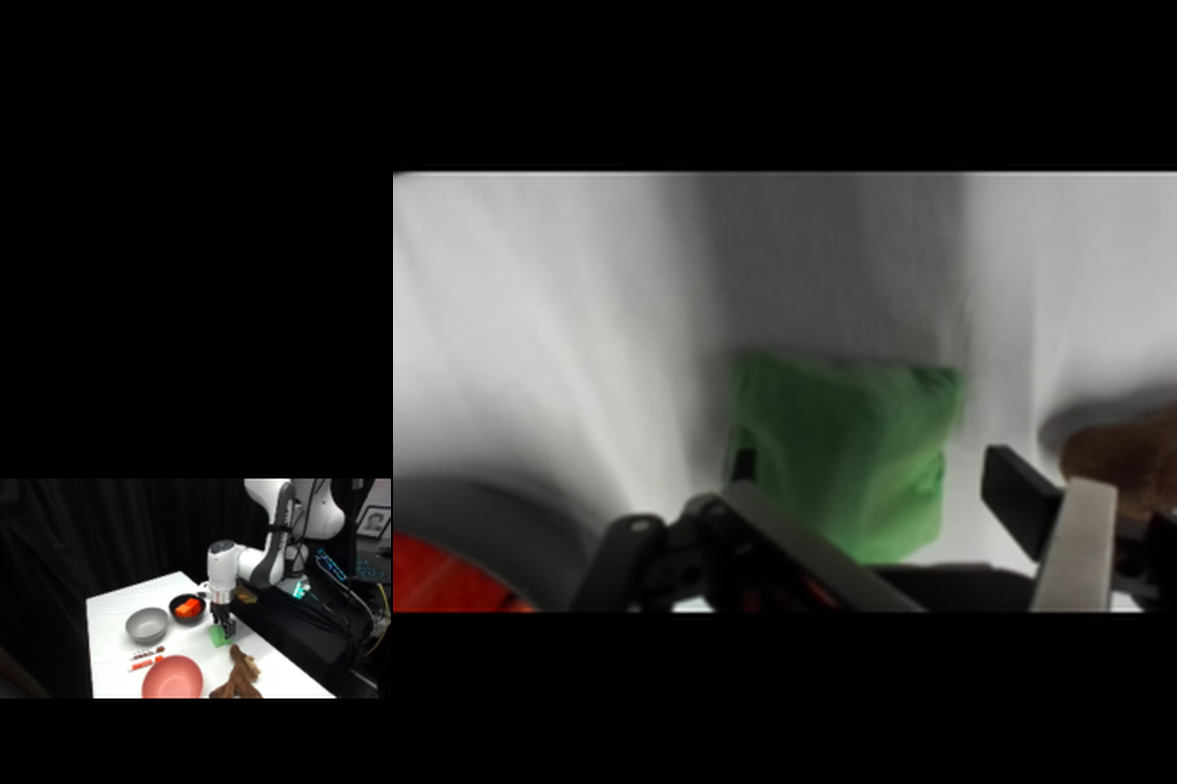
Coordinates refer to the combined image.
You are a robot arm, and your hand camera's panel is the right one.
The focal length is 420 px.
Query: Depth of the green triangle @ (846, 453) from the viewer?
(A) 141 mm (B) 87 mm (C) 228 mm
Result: A
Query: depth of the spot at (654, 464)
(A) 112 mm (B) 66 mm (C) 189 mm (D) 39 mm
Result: C
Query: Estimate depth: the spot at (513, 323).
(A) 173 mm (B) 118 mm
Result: A
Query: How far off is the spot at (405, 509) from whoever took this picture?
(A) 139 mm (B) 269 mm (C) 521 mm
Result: A
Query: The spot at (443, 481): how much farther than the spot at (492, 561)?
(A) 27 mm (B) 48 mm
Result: B
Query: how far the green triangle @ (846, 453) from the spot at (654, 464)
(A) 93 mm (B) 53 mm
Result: A
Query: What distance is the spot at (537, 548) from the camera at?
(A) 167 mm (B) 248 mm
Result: A
